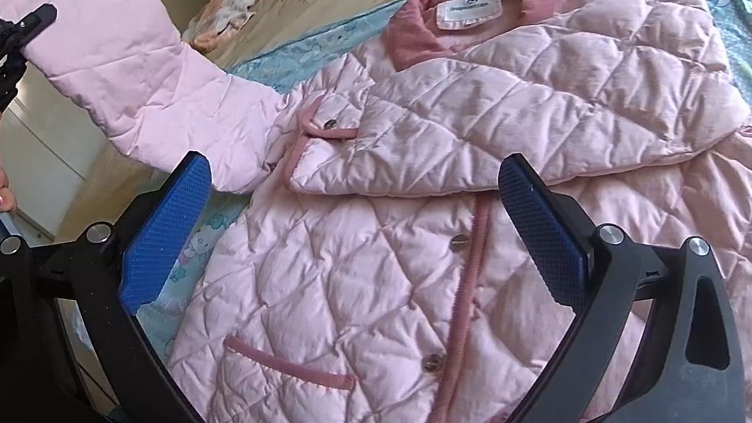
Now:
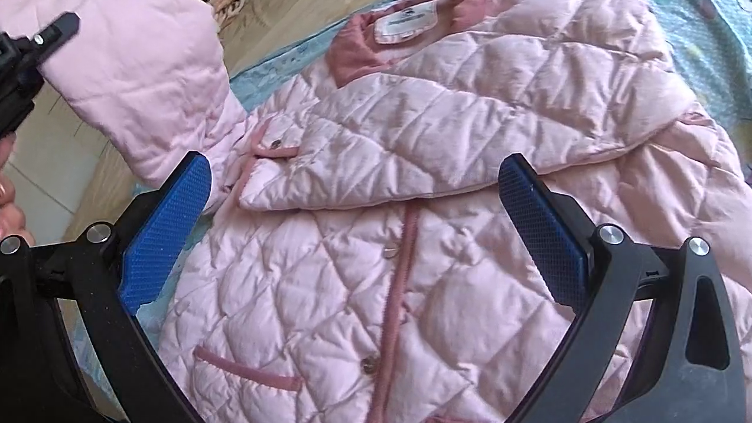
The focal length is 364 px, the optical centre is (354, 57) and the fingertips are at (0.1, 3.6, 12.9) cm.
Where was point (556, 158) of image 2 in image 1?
[633, 157]
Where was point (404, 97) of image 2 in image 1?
[478, 84]
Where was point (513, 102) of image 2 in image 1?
[591, 99]
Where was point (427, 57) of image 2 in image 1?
[500, 46]
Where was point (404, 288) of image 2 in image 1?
[476, 283]
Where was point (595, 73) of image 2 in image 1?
[668, 78]
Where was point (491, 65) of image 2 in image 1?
[568, 60]
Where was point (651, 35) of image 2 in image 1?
[716, 47]
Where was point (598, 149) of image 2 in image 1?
[670, 152]
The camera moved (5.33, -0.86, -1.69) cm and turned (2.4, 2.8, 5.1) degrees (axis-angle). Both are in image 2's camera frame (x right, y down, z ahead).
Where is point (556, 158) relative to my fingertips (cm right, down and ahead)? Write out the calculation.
Match in image 1: (633, 157)
Lens distortion: too large to triangulate
Estimated depth ≈ 21.8 cm
Right of the camera ≈ 14.1 cm
Down from the camera ≈ 7.0 cm
From the fingertips = (right, down, depth) − fingertips = (14.1, 7.0, 21.8) − (0.1, 3.6, 12.9) = (14.0, 3.4, 8.9) cm
Between the fingers? no
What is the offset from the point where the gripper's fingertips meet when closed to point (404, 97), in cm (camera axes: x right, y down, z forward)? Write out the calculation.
Match in image 1: (478, 84)
Lens distortion: too large to triangulate
Estimated depth ≈ 33.7 cm
Right of the camera = (x − centre x) × depth / focal length = (404 − 354) × 33.7 / 364 = 4.6 cm
Down from the camera = (y − centre y) × depth / focal length = (97 − 57) × 33.7 / 364 = 3.7 cm
From the fingertips = (right, down, depth) − fingertips = (4.6, 3.7, 33.7) − (0.1, 3.6, 12.9) = (4.5, 0.1, 20.8) cm
Between the fingers? no
